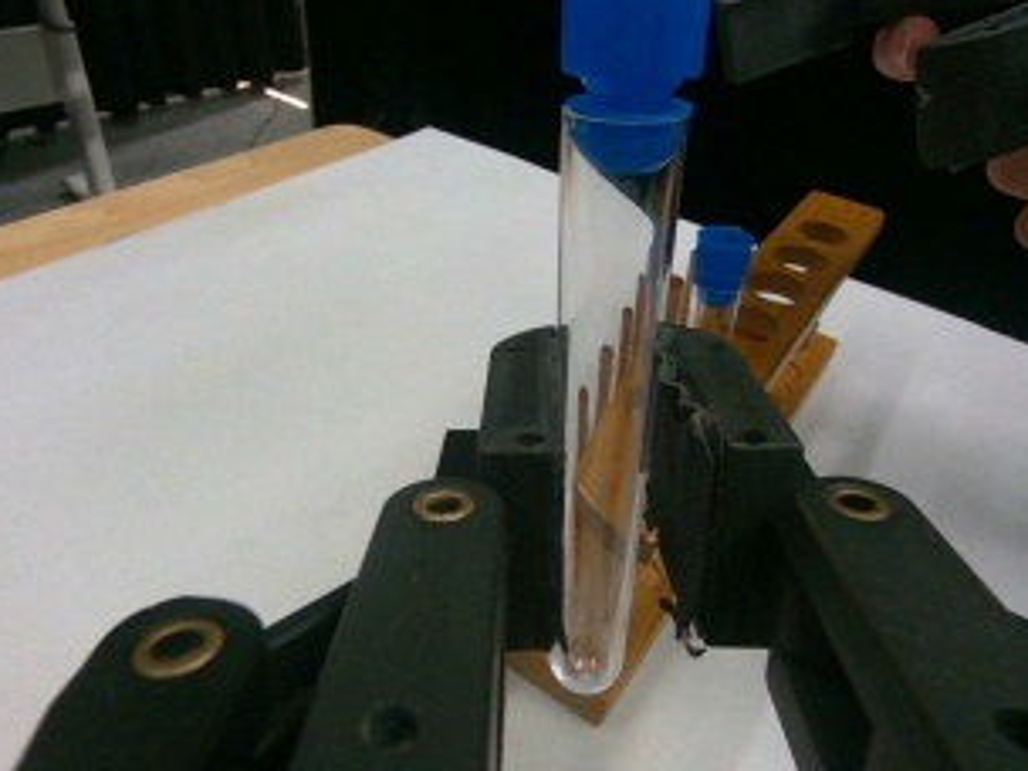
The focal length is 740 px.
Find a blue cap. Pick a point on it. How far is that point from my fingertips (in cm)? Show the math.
Where the fingertips would meet: at (600, 415), depth ≈ 11.4 cm
Blue cap: at (725, 241), depth ≈ 20.8 cm
Ahead = object depth - fingertip depth = 20.8 - 11.4 = 9.4 cm
Right of the fingertips ≈ 4.3 cm
Down from the fingertips ≈ -4.3 cm
Total distance = sqrt(ahead^2 + right^2 + down^2) = sqrt(9.4^2 + 4.3^2 + (-4.3)^2) = 11.2 cm
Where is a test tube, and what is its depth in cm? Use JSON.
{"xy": [634, 8], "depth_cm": 6.2}
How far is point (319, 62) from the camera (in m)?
1.46
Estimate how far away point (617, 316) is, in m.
0.08
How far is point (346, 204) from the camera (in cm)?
47.8
